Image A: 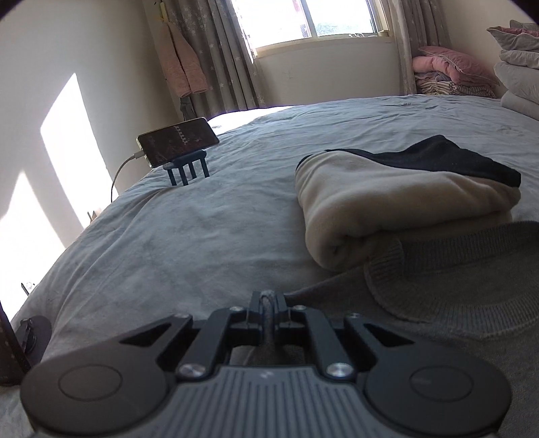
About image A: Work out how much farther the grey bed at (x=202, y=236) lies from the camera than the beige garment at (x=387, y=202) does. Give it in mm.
It's 112 mm farther away.

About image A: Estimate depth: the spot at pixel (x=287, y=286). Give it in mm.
It's 177 mm away.

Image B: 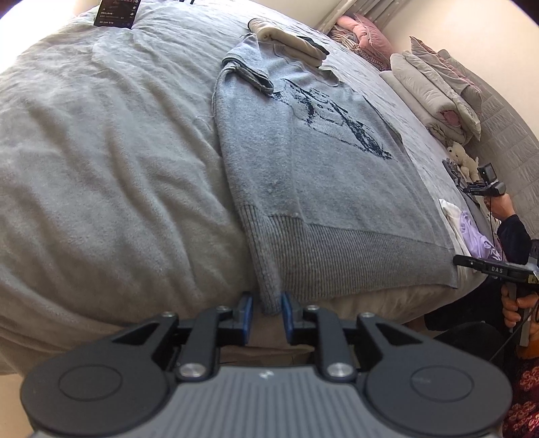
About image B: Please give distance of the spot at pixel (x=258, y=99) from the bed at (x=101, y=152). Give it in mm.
Around 224 mm, point to point.

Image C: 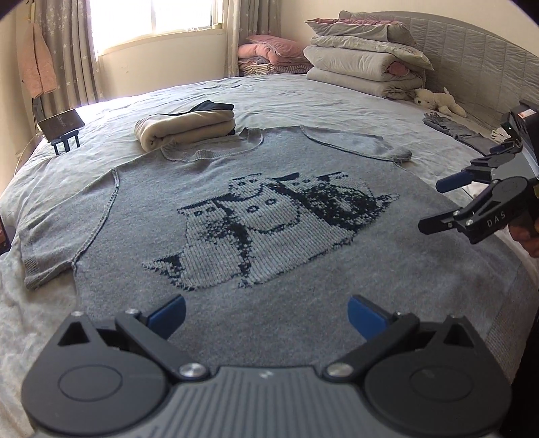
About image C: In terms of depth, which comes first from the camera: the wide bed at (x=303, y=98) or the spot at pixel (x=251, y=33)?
The wide bed at (x=303, y=98) is nearer the lens.

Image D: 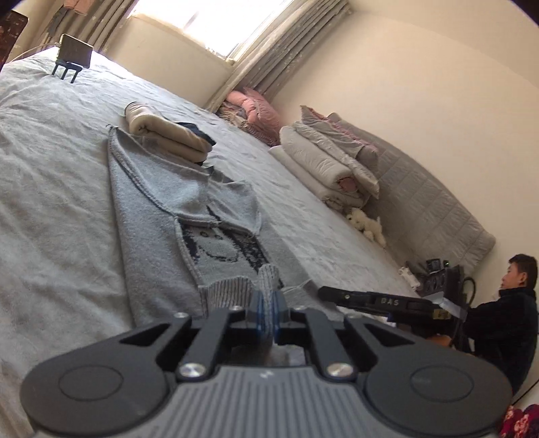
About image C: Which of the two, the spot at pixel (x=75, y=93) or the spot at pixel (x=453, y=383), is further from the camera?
Looks like the spot at pixel (x=75, y=93).

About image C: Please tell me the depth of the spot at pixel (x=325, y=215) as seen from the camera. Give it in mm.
Somewhere near 262 mm.

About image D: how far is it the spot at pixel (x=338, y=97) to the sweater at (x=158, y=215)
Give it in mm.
2535 mm

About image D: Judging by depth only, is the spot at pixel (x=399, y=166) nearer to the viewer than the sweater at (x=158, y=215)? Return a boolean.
false

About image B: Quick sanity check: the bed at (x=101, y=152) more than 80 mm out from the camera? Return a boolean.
true

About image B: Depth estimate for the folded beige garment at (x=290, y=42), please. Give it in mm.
About 476 mm from the camera.

